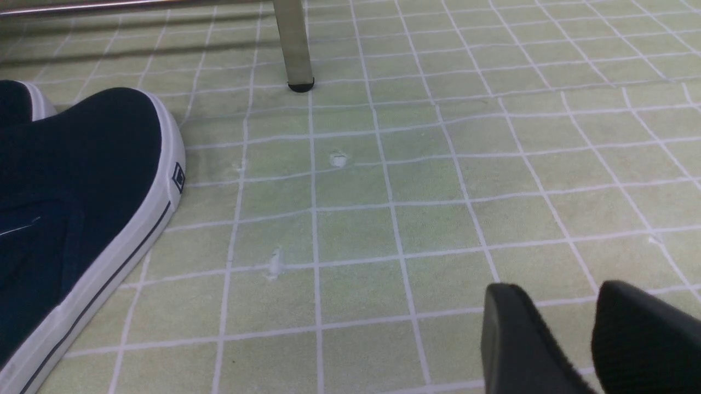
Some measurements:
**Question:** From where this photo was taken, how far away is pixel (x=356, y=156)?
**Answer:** ~36.1 centimetres.

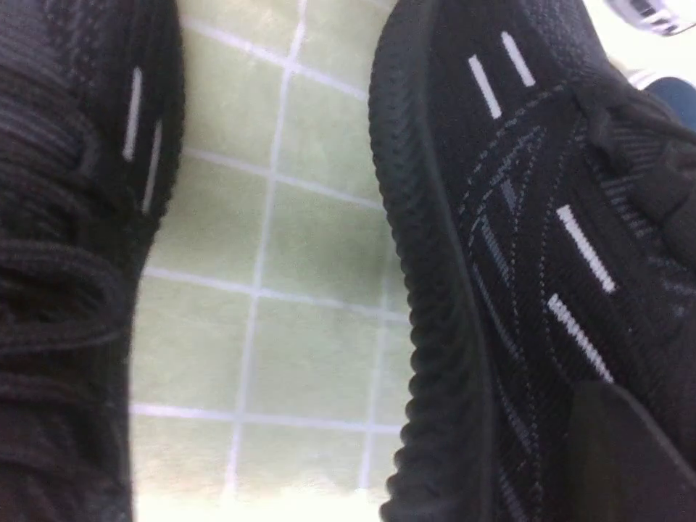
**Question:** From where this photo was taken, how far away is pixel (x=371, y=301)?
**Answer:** ~23.7 centimetres.

